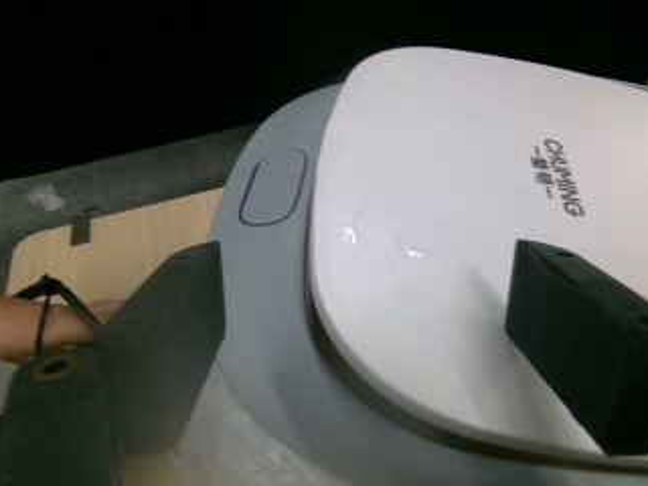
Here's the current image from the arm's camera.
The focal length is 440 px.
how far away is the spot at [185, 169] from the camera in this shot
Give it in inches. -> Maybe 61.3 in.
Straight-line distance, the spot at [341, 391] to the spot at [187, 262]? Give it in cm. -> It comes to 5.2 cm.
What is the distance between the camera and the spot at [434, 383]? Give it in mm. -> The camera is 110 mm from the spot at [434, 383].
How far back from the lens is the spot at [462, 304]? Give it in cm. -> The depth is 10.4 cm.
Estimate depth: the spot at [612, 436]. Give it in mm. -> Roughly 69 mm.
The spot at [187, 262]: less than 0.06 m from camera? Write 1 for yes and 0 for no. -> 0
